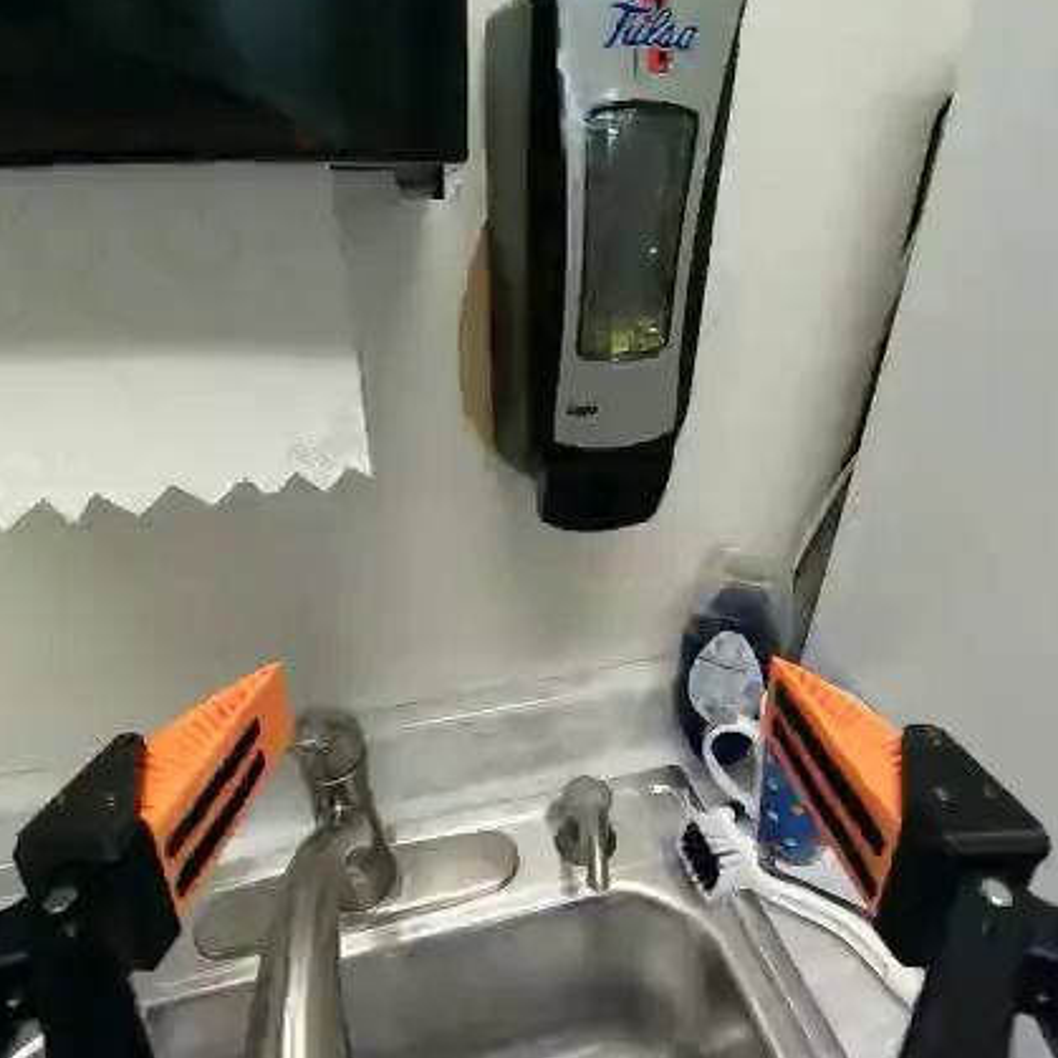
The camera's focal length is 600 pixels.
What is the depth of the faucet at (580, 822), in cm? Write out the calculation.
Physical span ≈ 8.9 cm
Opposite edges: (576, 779), (588, 887)
Apparent span = √((588 − 576)² + (887 − 779)²) = 109 px
Depth = focal length × physical span ÷ apparent span = 600 × 8.9 ÷ 109 = 49.0 cm
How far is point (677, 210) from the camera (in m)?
0.317
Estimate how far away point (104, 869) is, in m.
0.107
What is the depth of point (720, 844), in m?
0.482
